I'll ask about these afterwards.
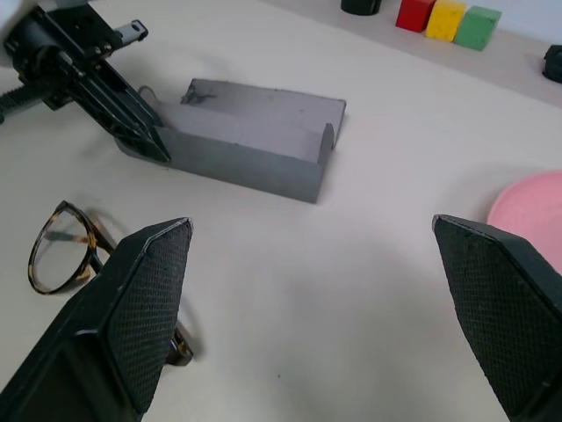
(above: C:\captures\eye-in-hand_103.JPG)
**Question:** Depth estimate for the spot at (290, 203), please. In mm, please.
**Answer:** 239 millimeters

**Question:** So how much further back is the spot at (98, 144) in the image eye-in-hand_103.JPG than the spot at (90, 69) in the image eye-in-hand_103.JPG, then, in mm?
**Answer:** 65 millimeters

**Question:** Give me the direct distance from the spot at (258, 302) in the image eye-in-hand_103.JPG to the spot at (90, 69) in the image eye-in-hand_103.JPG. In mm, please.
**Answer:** 171 millimeters

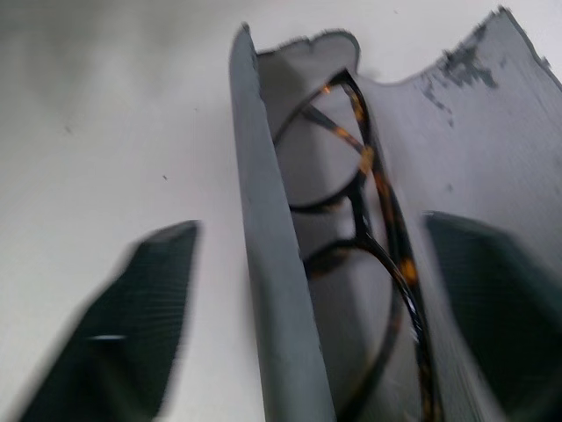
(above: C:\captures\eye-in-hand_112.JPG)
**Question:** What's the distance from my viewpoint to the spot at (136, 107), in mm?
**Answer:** 160 millimeters

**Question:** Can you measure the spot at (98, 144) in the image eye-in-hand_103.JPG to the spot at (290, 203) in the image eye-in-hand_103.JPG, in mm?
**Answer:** 161 millimeters

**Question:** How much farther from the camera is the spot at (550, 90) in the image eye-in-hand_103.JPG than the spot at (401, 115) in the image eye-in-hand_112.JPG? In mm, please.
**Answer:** 221 millimeters

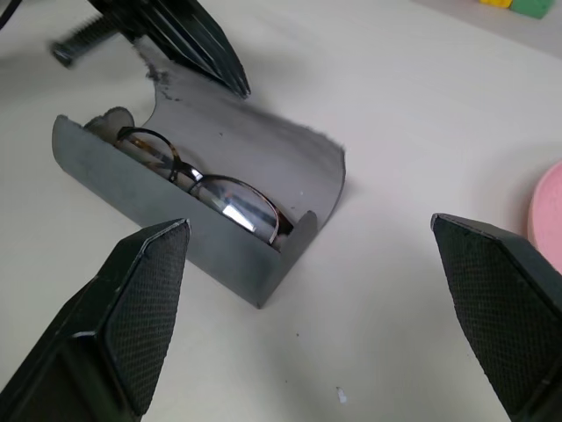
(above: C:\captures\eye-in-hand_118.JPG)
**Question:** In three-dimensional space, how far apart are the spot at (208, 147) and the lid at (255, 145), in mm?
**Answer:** 32 millimeters

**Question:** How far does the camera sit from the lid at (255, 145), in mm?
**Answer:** 236 millimeters

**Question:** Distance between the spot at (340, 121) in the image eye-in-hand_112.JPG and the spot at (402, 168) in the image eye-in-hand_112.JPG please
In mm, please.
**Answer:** 34 millimeters

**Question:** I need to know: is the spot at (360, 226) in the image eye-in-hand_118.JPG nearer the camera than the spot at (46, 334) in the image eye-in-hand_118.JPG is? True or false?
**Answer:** false

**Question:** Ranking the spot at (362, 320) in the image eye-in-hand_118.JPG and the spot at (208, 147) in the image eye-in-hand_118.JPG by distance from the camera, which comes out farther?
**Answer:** the spot at (208, 147) in the image eye-in-hand_118.JPG

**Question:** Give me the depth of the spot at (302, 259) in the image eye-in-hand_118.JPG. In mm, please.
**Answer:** 187 millimeters

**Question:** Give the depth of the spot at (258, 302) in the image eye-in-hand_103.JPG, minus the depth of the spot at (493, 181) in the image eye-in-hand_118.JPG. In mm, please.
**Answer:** -39 millimeters

